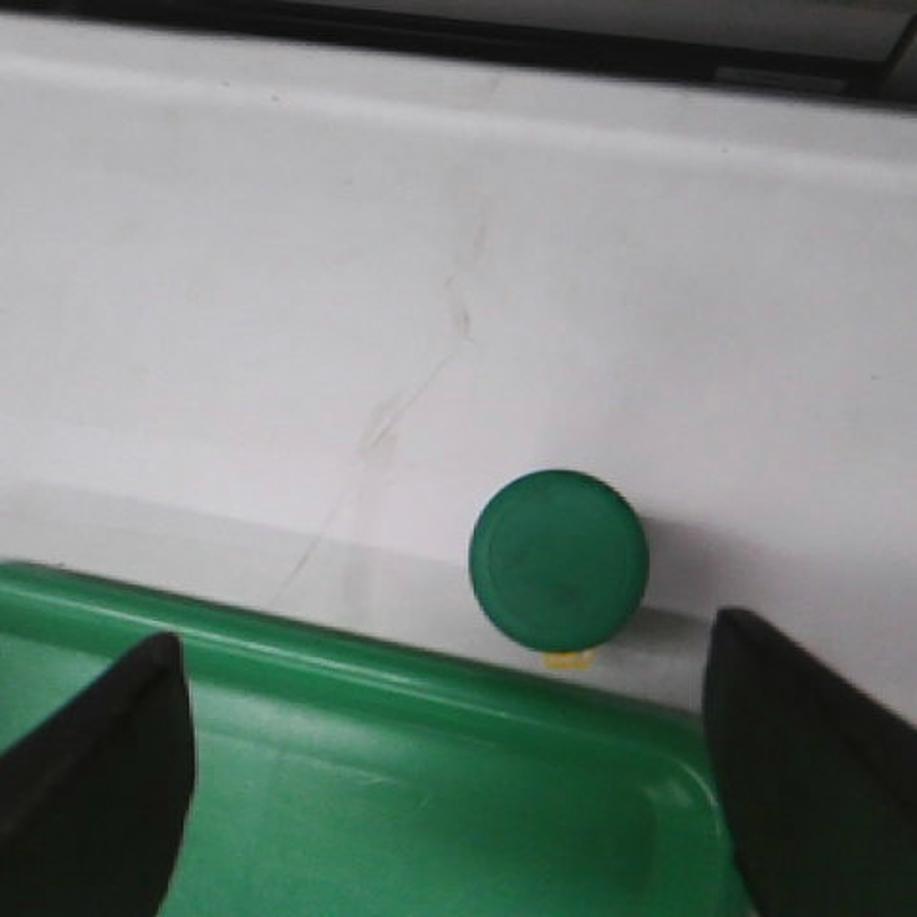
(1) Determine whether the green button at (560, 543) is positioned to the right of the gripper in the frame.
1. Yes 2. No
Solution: 1. Yes
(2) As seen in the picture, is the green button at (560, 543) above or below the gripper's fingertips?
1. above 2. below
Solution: 1. above
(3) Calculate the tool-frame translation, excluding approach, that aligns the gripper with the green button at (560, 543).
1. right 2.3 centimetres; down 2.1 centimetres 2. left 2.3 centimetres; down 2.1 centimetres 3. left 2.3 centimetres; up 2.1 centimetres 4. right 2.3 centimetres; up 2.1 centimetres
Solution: 1. right 2.3 centimetres; down 2.1 centimetres
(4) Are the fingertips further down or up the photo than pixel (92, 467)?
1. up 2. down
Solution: 2. down
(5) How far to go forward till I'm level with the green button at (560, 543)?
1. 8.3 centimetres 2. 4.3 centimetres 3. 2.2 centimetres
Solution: 1. 8.3 centimetres
